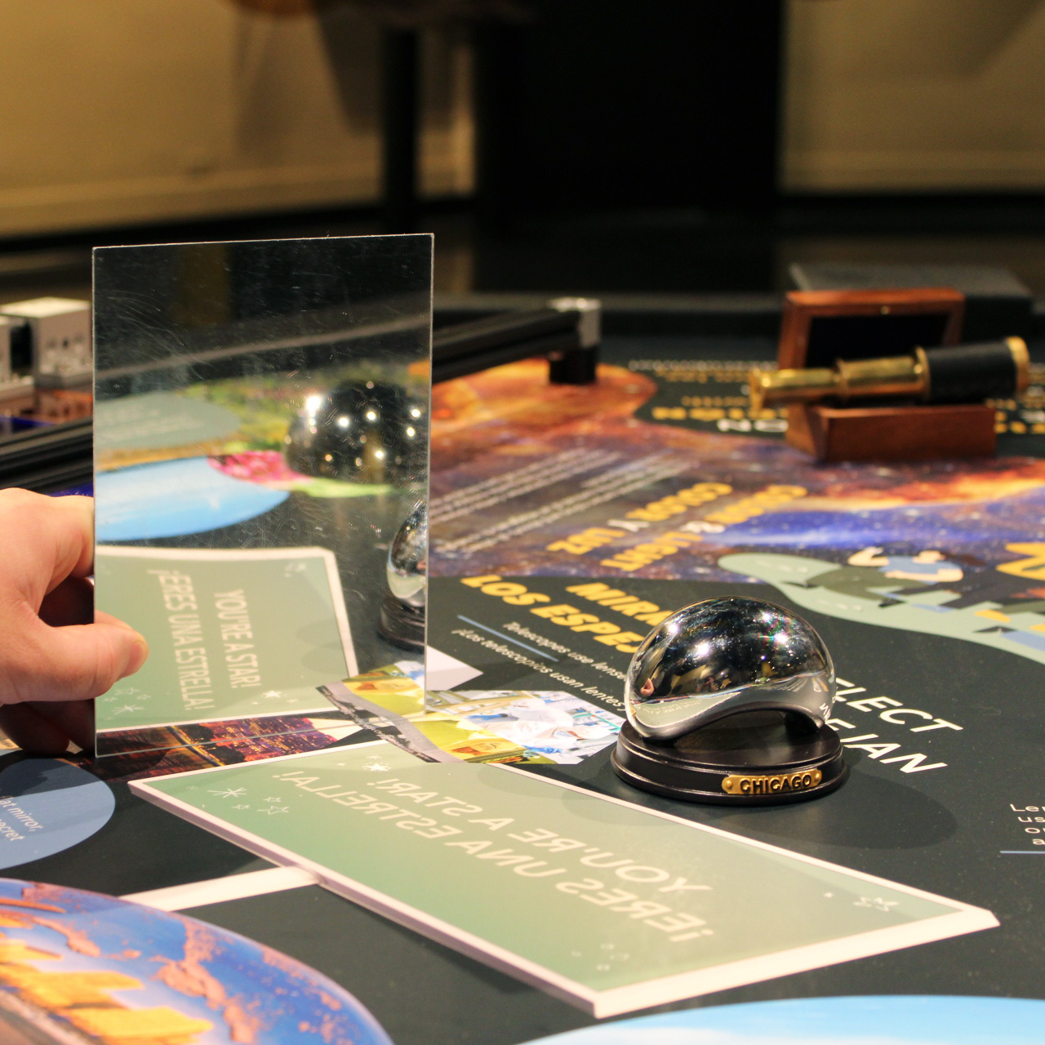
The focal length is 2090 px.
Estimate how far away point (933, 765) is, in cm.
68.0
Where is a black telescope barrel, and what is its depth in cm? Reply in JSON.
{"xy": [972, 372], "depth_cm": 110.8}
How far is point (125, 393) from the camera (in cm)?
68.4
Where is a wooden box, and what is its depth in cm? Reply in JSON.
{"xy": [868, 340], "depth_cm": 116.6}
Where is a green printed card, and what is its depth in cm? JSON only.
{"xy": [557, 873], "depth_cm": 59.9}
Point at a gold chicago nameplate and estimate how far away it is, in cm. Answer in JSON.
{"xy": [772, 783], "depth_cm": 64.5}
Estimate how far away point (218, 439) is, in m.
0.713
